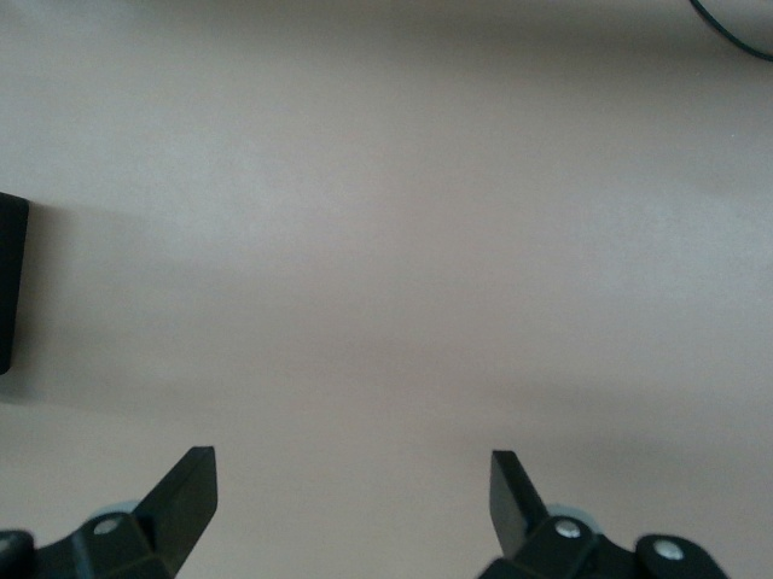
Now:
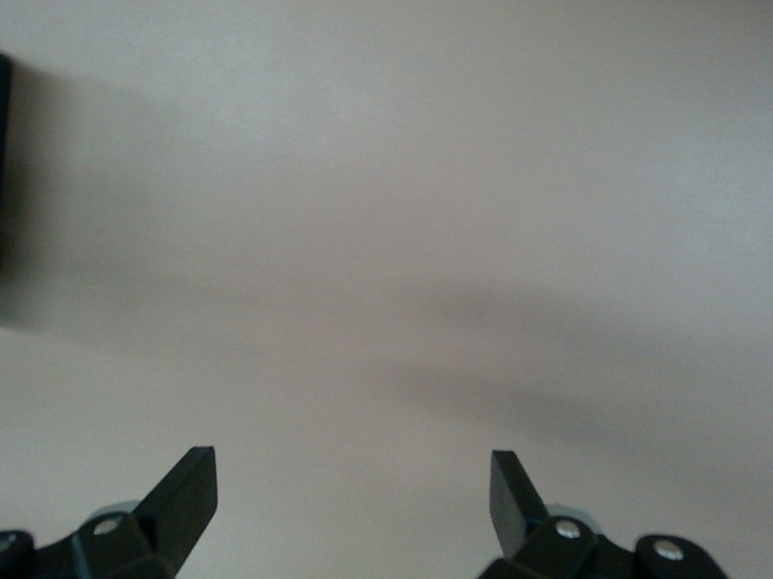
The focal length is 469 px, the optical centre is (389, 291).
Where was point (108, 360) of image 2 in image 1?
[102, 419]
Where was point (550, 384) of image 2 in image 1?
[452, 388]
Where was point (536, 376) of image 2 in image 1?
[440, 384]
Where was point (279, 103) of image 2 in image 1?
[219, 205]
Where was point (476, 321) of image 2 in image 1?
[385, 345]
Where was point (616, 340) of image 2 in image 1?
[495, 345]
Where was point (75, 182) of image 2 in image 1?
[74, 281]
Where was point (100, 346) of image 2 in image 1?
[95, 408]
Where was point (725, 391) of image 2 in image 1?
[589, 374]
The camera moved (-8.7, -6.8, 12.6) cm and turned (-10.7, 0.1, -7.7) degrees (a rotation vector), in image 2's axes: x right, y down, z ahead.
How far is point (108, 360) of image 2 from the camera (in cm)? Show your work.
Match in image 1: (102, 419)
Lens distortion: small
With the camera's turn undone = (102, 419) rotated by (10.7, -0.1, 7.7) degrees = (100, 291)
Disparity in y = 291 − 360 = -69 px
Pixels from centre = 291 − 291 = 0 px
Depth = (focal length × move down − pixels from centre × move ahead) ÷ disparity = (469 × (-6.8) − 0 × 12.6) ÷ (-69) = (-3189.2 − 0) ÷ (-69) = -3189.2 ÷ (-69) = 46.2 cm
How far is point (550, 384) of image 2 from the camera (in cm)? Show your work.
Match in image 1: (452, 388)
Lens distortion: small
With the camera's turn undone = (452, 388) rotated by (10.7, -0.1, 7.7) degrees = (442, 307)
Disparity in x = 442 − 550 = -108 px
Pixels from centre = 442 − 389 = 53 px
Depth = (focal length × move right − pixels from centre × move ahead) ÷ disparity = (469 × (-8.7) − 53 × 12.6) ÷ (-108) = (-4080.3 − 667.8) ÷ (-108) = -4748.1 ÷ (-108) = 44.0 cm
